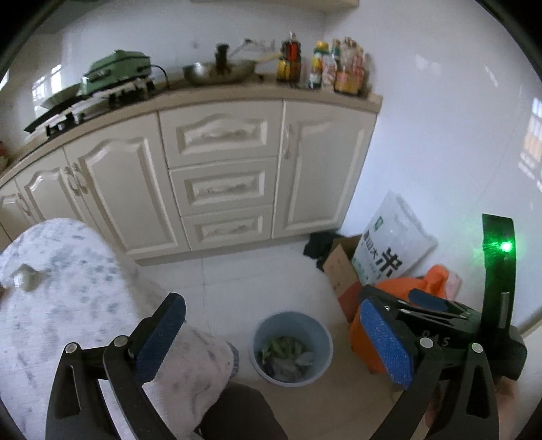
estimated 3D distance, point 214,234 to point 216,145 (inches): 16.8
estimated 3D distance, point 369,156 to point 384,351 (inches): 36.2
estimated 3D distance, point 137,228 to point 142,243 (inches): 3.9
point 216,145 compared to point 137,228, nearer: point 216,145
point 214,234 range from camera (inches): 37.3
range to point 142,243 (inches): 33.6
